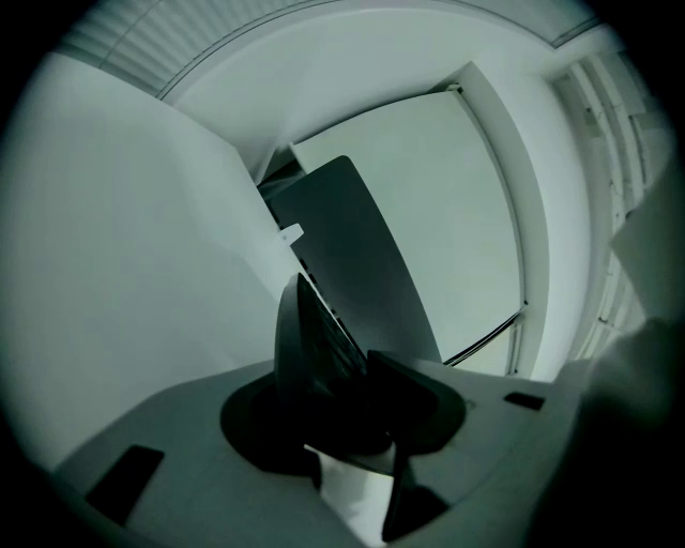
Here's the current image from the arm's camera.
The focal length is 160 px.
Is the spot at pixel <241, 272> further back in the scene than the spot at pixel <398, 187>? (Y/N)
Answer: N.
distance the spot at pixel <355, 286> and the spot at pixel <398, 187>
Use cm. No need to be exact.
Answer: 40
The spot at pixel <279, 247> or the spot at pixel <477, 209>, farther from camera?
Answer: spot at pixel <477, 209>
Is the spot at pixel <360, 176> or the spot at pixel <416, 139> the nearer one?
Answer: spot at pixel <360, 176>
how far away is the spot at pixel <355, 286> from the camera in this shot
Use cm. No need to be exact.
Answer: 43
